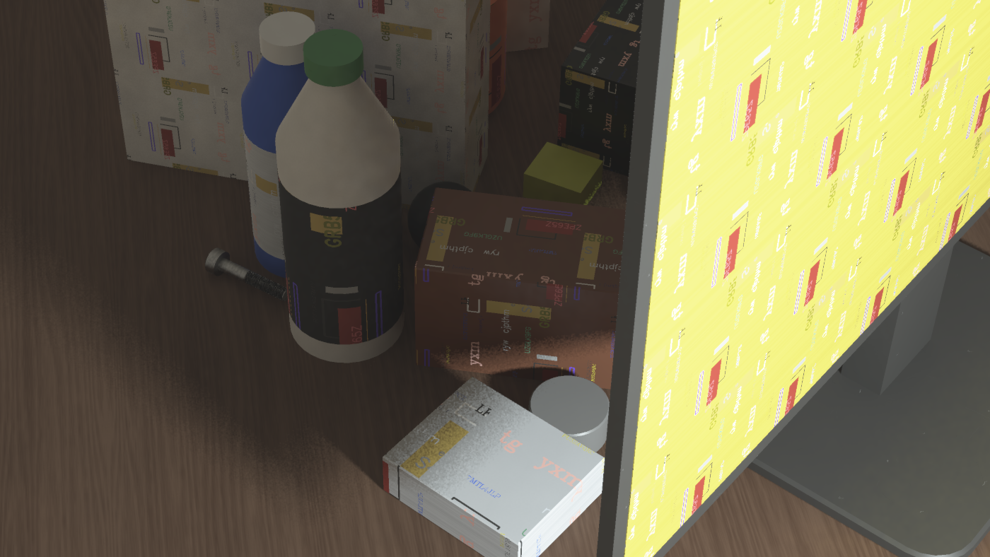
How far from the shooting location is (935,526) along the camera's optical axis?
1.046 meters

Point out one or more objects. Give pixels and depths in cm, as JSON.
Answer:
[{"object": "block", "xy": [562, 176], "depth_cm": 121.8}, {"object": "box", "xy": [518, 286], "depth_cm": 107.6}]

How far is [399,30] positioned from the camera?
1126 millimetres

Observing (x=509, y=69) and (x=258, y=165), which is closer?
(x=258, y=165)

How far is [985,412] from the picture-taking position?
3.615 ft

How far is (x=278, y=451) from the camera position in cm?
108.7

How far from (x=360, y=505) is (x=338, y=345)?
0.103 meters

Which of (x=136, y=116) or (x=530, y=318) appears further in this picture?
(x=136, y=116)

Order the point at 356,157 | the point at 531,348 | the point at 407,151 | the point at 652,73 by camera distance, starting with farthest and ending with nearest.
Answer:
the point at 407,151
the point at 531,348
the point at 356,157
the point at 652,73

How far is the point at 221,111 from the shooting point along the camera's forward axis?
3.943 ft

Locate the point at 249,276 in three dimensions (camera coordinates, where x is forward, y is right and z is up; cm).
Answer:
(116.6, -14.1, 0.1)

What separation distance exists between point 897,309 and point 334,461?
12.13 inches

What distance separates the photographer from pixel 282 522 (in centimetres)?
105.4

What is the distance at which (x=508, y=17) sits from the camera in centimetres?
131.0

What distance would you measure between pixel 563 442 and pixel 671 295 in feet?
0.995

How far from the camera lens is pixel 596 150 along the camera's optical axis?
1243 mm

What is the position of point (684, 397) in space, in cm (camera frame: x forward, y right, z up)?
(83.1, 7.8, -4.9)

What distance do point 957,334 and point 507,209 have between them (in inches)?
10.45
